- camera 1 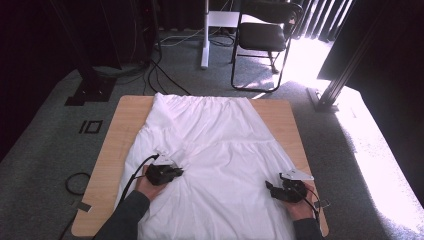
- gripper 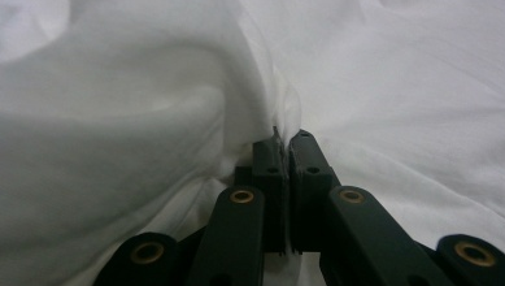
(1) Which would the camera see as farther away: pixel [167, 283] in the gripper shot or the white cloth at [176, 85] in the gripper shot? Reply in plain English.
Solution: The white cloth at [176, 85] in the gripper shot, I'd say.
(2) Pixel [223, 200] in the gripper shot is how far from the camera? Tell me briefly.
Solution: Looks like 7.2 cm.
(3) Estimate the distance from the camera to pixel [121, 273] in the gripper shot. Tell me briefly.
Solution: 5.3 cm from the camera.
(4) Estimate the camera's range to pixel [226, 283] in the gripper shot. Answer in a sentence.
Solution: Pixel [226, 283] in the gripper shot sits about 5.1 cm away.
